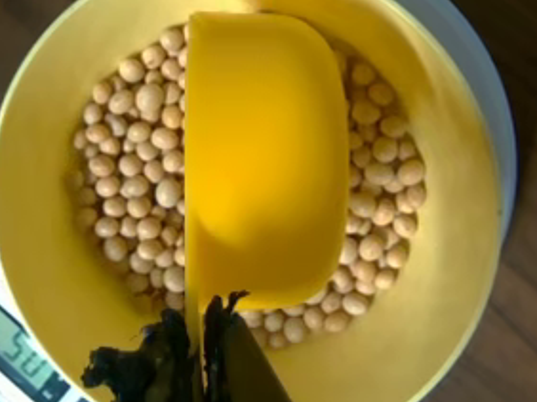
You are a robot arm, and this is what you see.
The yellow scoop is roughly 3.2 cm across.
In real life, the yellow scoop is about 6.0 cm long.
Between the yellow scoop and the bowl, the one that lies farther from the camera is the bowl.
